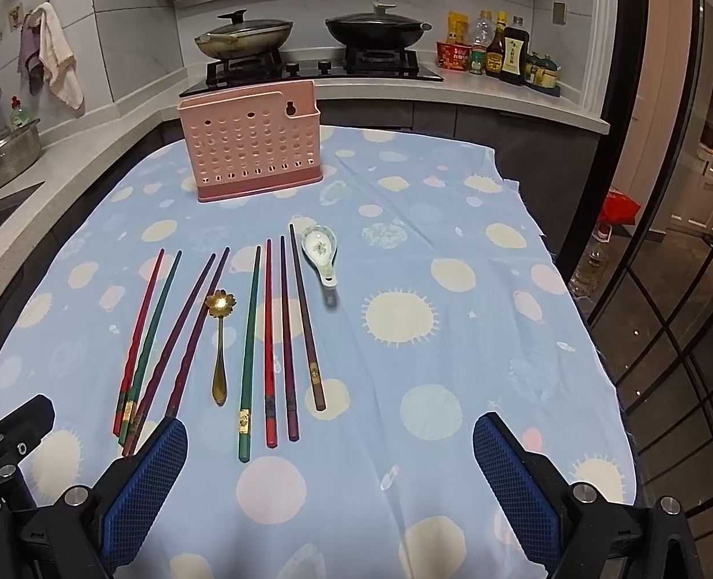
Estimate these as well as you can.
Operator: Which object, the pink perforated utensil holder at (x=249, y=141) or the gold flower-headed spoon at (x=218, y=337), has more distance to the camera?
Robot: The pink perforated utensil holder.
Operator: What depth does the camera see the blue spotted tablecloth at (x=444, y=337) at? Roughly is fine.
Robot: 302 millimetres.
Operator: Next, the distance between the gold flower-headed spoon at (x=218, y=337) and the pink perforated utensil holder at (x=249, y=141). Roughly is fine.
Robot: 277 millimetres.
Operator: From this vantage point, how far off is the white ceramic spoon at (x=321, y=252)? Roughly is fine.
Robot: 379 millimetres.
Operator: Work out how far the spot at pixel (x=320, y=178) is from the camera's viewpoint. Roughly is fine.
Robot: 509 millimetres.
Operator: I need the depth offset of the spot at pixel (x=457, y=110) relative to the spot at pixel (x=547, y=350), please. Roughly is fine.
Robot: 559 millimetres.
